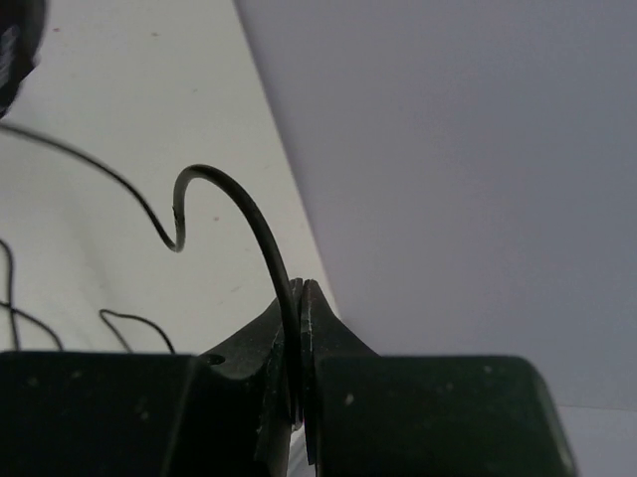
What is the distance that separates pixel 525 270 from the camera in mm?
601

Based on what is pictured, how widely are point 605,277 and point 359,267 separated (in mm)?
392

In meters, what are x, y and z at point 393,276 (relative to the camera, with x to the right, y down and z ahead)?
(0.140, 0.061, 0.729)

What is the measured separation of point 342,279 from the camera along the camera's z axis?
79.3 cm

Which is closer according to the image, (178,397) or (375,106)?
(178,397)

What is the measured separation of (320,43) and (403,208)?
1.048ft

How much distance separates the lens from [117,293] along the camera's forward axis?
459 mm

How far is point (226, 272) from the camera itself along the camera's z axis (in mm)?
591

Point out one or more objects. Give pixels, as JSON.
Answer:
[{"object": "cord", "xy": [234, 194]}]

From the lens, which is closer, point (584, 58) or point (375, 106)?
point (584, 58)

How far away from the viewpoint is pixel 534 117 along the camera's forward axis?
0.535 metres

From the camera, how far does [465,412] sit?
0.032m

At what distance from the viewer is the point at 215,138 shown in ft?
2.039

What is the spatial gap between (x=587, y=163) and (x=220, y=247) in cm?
52.8

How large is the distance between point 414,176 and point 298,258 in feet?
0.839

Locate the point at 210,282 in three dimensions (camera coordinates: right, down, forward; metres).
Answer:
(-0.157, 0.056, 0.565)

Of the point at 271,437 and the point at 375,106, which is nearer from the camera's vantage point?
the point at 271,437

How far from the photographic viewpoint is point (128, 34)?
1.751 feet
